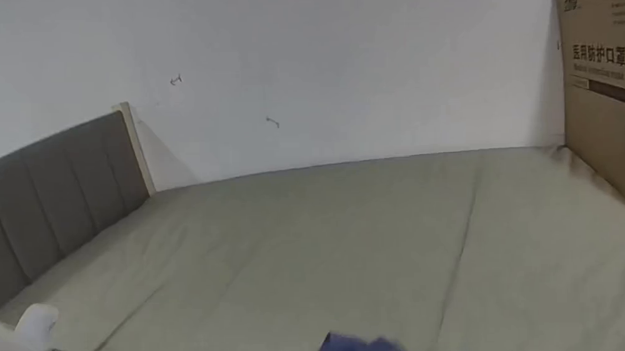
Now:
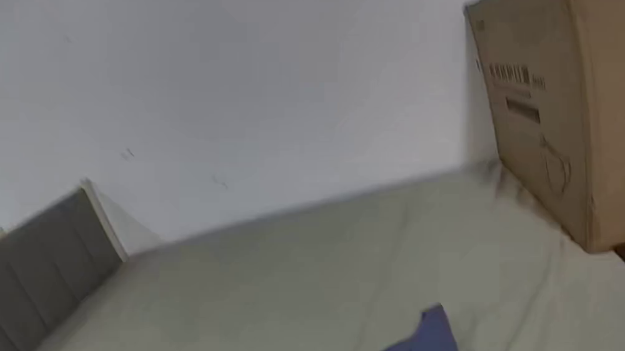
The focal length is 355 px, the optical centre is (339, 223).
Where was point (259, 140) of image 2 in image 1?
[322, 84]
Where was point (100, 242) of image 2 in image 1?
[129, 172]
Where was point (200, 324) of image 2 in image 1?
[247, 259]
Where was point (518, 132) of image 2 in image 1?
[598, 115]
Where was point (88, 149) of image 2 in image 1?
[132, 73]
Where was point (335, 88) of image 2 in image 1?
[412, 43]
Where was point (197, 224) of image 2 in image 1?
[239, 166]
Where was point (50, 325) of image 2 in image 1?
[62, 250]
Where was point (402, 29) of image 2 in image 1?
out of view
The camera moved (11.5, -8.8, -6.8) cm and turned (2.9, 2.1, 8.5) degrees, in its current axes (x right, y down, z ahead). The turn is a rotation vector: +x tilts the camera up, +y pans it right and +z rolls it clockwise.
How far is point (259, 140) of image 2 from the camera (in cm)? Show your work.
Same point in image 1: (322, 84)
Lens distortion: too large to triangulate
Depth by eye ≈ 112.5 cm
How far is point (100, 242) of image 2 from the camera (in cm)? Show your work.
Same point in image 1: (129, 172)
Lens distortion: too large to triangulate
Depth by eye ≈ 123.9 cm
